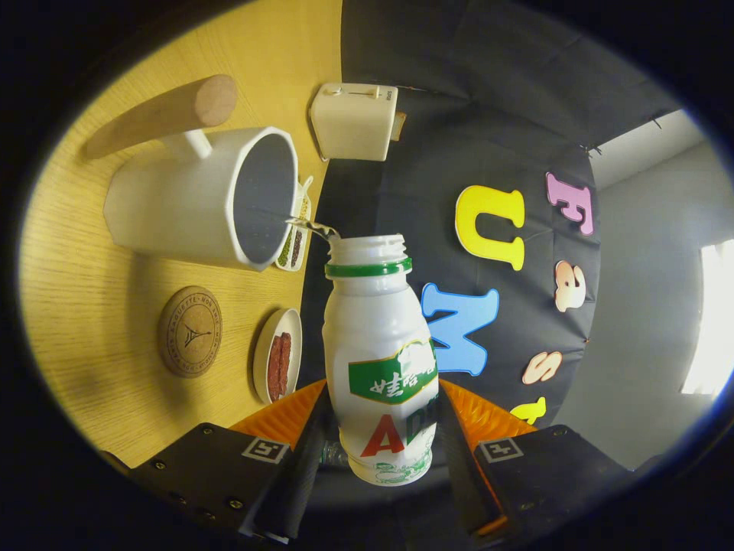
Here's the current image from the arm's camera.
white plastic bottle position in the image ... [381, 360]
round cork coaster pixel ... [189, 331]
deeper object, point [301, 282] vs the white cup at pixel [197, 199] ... point [301, 282]
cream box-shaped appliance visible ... Yes
